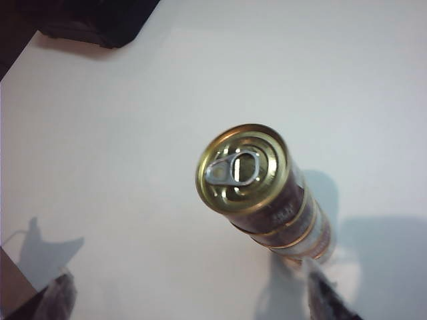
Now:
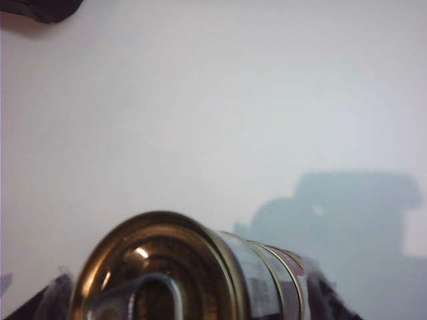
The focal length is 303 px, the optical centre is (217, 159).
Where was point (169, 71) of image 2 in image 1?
[211, 82]
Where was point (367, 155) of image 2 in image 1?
[364, 136]
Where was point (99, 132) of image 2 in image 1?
[155, 129]
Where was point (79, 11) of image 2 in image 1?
[136, 38]
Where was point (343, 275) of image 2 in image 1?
[345, 221]
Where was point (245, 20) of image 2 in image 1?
[271, 42]
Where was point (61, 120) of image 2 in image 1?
[123, 121]
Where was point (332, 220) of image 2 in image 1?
[338, 183]
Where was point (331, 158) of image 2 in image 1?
[337, 139]
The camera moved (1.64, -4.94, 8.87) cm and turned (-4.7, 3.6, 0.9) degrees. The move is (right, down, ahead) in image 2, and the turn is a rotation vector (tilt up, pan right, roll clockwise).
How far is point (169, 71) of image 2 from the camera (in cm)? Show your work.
Same point in image 1: (211, 82)
Lens distortion: small
Corrected for the turn = (211, 82) rotated by (4.7, -3.6, -0.9) degrees = (190, 55)
Shift in x = 190 - 169 = 21 px
Pixels from centre = 190 - 217 = -27 px
Depth = (focal length * move right - pixels from centre * move ahead) / shift = (303 * 1.64 - (-27) * 8.87) / 21 = (496.92 - (-239.49)) / 21 = 736.41 / 21 = 35.1 cm
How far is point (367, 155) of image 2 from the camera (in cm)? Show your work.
Same point in image 1: (364, 136)
Lens distortion: small
Corrected for the turn = (364, 136) rotated by (4.7, -3.6, -0.9) degrees = (342, 110)
Shift in y = 110 - 155 = -45 px
Pixels from centre = 110 - 159 = -49 px
Depth = (focal length * move down - pixels from centre * move ahead) / shift = (303 * (-4.94) - (-49) * 8.87) / (-45) = (-1496.82 - (-434.63)) / (-45) = -1062.19 / (-45) = 23.6 cm
